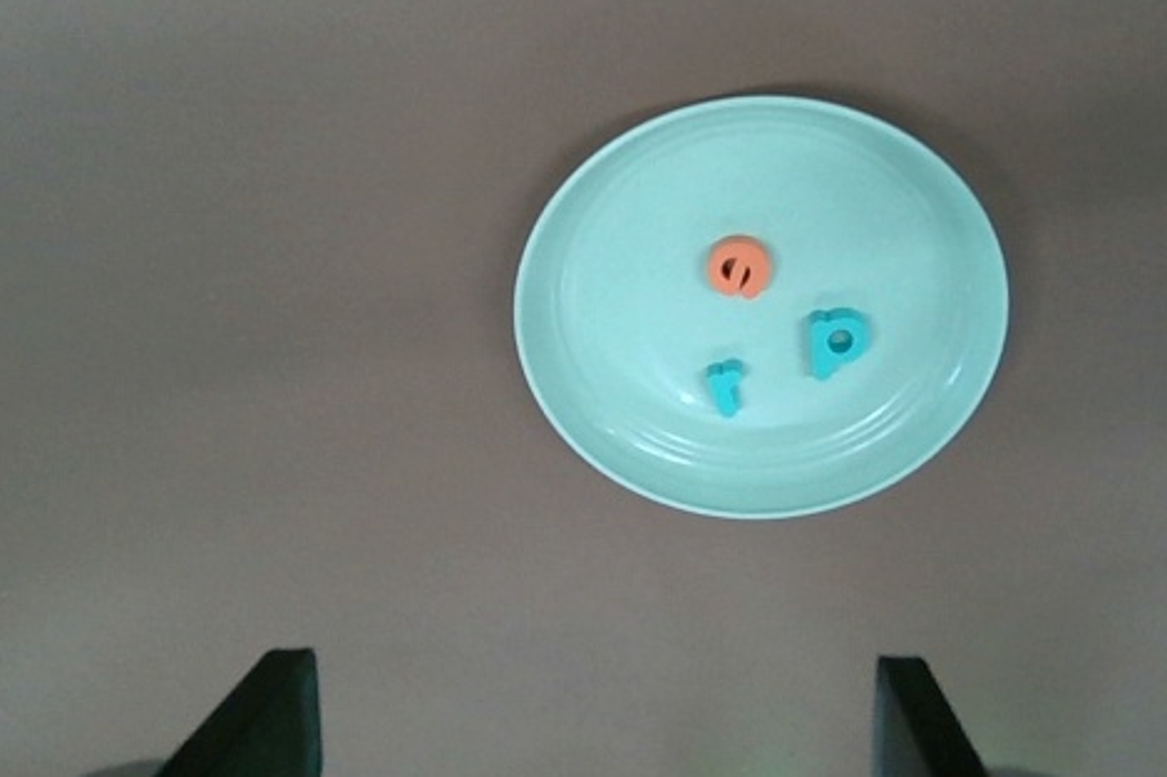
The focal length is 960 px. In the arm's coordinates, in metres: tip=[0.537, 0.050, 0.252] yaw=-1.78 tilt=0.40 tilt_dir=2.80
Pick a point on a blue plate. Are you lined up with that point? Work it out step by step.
Blue plate: pixel (875, 237)
Going straight down, the gripper lands at: (667, 173)
Error right in the picture ≈ 0.084 m
Error up in the picture ≈ -0.027 m
Picture right, in the arm's axes = (cos(yaw), sin(yaw)) = (cos(-1.78), sin(-1.78)) = (-0.208, -0.978)
Picture up, in the arm's axes = (-sin(yaw), cos(yaw)) = (0.978, -0.208)
Move = error right · picture right + error up · picture up = 0.084 · (-0.208, -0.978) + (-0.027) · (0.978, -0.208) = (-0.044, -0.077) m
Goal = tip + move = (0.537, 0.050) + (-0.044, -0.077) = (0.493, -0.027) m
Distance to move = √((-0.044)² + (-0.077)²) = 0.089 m
Lined up (within 0.02 m)? 0.089 ≥ 0.02, so no
